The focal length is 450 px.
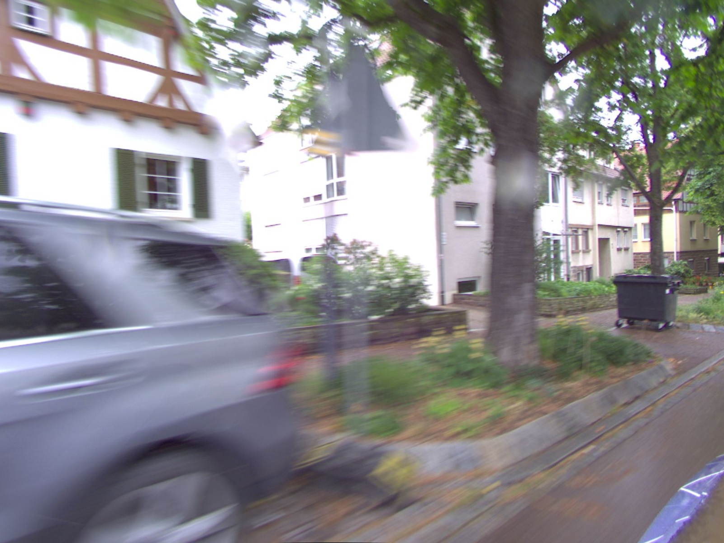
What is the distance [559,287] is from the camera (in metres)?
14.9

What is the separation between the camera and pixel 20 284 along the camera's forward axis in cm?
162

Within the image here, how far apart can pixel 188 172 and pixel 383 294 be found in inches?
197

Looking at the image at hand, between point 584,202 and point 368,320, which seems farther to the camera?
point 584,202

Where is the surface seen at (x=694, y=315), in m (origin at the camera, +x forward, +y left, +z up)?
(12.05, -8.49, -1.07)

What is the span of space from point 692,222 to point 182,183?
38354 mm

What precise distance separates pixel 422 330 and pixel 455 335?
0.79 meters

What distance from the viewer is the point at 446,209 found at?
52.3 feet

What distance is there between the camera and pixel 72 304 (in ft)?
5.44

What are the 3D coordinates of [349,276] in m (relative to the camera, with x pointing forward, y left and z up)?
(10.46, 0.31, -0.11)

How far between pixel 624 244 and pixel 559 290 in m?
18.8

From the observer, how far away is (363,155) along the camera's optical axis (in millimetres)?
2886

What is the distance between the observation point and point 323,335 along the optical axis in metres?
7.71

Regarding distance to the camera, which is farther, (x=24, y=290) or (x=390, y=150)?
(x=390, y=150)

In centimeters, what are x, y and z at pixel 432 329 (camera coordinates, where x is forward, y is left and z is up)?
(970, -149, -119)

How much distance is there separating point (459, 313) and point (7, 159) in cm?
929

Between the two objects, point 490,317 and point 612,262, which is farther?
point 612,262

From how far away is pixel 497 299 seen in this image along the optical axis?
18.7 ft

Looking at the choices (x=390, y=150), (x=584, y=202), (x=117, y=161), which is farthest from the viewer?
(x=584, y=202)

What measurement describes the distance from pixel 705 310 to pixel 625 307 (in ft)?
9.34

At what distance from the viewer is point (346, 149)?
2.98 meters

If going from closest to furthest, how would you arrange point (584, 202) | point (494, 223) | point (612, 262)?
point (494, 223) → point (584, 202) → point (612, 262)

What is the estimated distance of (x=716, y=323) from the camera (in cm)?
1132
